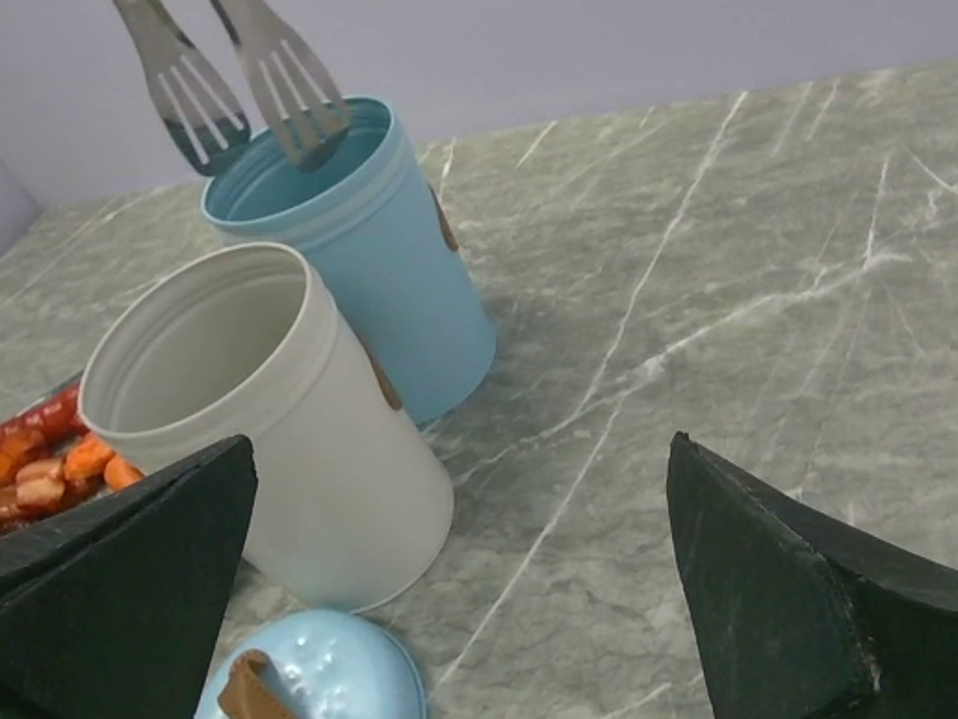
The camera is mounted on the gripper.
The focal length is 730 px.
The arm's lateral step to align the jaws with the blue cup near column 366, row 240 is 0.05 m left.
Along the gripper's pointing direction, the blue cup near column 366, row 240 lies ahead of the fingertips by 0.18 m.
